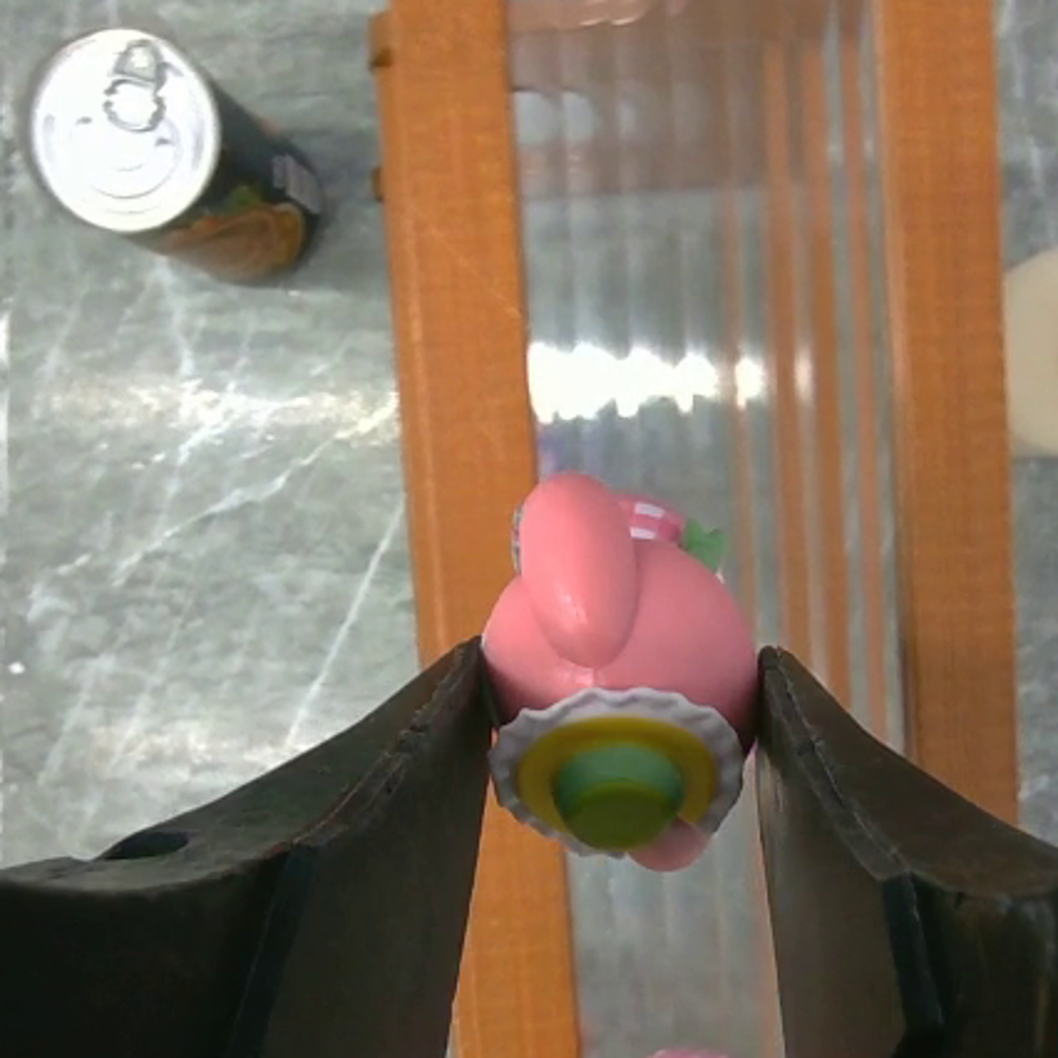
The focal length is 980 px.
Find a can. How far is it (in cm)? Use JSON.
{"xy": [145, 150], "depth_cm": 35.6}
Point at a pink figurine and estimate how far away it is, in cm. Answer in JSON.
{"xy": [619, 646], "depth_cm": 12.7}
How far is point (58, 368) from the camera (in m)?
0.470
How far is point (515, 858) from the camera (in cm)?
18.1
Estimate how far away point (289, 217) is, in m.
0.424
